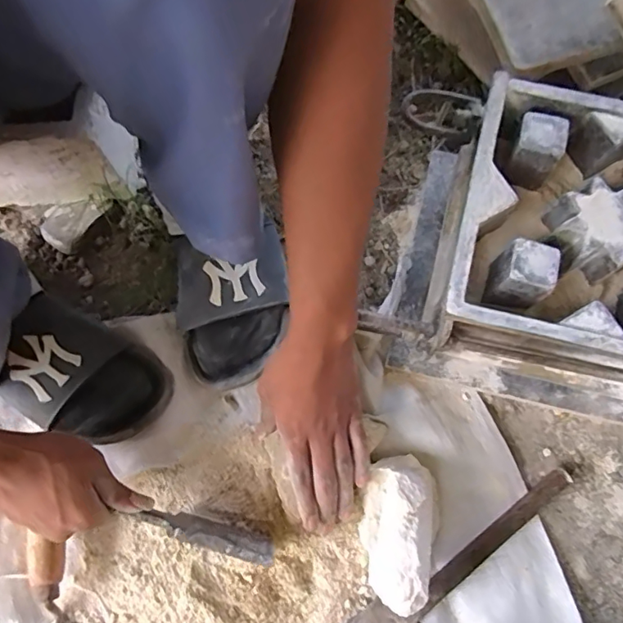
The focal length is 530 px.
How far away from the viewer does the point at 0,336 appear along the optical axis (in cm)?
39.2

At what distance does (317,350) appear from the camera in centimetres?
43.8

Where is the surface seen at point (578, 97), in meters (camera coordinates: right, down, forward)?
(0.231, -0.183, 0.482)

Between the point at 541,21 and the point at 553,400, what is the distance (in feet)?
1.325

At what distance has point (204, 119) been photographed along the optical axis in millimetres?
284

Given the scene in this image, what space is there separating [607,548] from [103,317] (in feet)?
1.796

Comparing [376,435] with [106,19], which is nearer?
[106,19]

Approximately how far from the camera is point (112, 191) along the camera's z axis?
1.763 ft

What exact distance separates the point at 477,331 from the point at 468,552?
0.209 metres

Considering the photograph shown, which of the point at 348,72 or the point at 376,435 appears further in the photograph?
the point at 376,435

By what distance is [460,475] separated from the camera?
1.638 feet

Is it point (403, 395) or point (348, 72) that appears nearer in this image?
point (348, 72)

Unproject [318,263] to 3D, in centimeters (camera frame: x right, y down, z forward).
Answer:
(0.5, -3.4, 40.4)

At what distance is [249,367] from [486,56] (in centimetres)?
43.8

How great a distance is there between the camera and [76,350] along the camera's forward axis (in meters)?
0.477

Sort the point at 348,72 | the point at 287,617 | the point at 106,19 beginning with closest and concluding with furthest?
the point at 106,19
the point at 348,72
the point at 287,617

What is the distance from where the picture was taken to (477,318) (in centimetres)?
42.0

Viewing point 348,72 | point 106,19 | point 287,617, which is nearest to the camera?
point 106,19

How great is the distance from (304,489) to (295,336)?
14.1 centimetres

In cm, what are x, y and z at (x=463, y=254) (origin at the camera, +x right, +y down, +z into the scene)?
(12.3, -4.3, 43.5)

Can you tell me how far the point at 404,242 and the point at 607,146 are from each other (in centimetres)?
20.0

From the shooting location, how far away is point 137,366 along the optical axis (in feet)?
1.670

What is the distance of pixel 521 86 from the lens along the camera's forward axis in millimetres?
489
